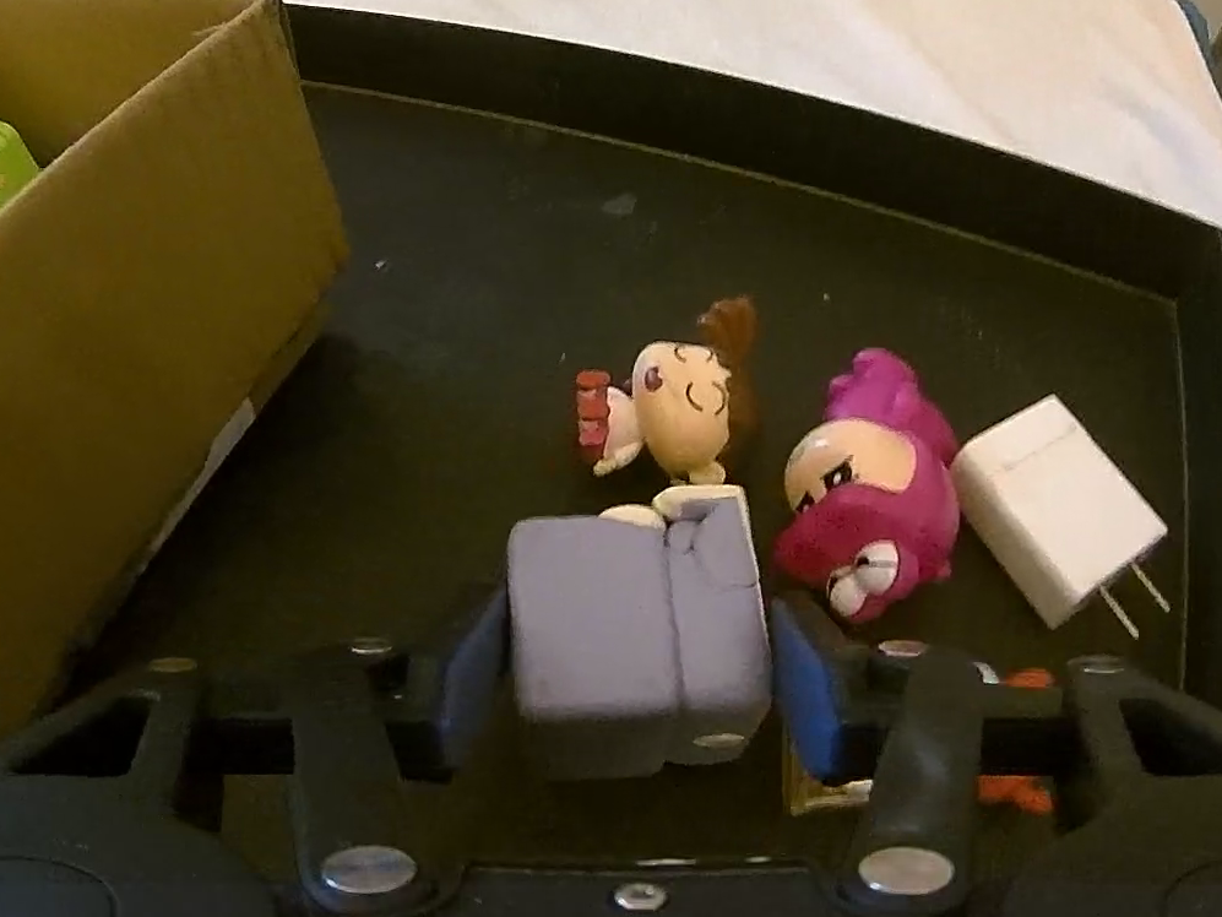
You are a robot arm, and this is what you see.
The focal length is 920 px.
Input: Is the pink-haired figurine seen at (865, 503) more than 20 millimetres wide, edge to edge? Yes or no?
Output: yes
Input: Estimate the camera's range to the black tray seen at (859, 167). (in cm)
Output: 27.7
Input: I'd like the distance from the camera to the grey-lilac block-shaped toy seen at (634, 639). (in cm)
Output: 12.8
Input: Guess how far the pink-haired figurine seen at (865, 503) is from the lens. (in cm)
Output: 17.7
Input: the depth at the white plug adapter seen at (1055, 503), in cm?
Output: 19.4
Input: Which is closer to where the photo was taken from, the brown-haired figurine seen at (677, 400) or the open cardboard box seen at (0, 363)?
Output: open cardboard box
